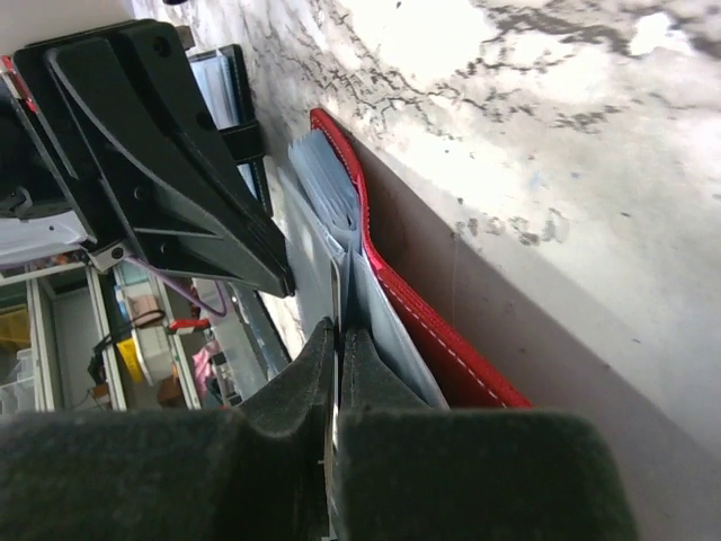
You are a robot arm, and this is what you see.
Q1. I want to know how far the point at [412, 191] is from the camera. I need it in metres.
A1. 0.138 metres

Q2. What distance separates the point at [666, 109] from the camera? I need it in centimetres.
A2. 6.8 centimetres

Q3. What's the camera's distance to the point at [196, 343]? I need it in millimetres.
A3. 2538 millimetres

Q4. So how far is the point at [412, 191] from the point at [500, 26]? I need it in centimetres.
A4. 5.5 centimetres

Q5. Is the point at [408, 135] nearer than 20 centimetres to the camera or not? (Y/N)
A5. Y

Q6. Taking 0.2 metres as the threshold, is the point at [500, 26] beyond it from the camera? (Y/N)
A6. N

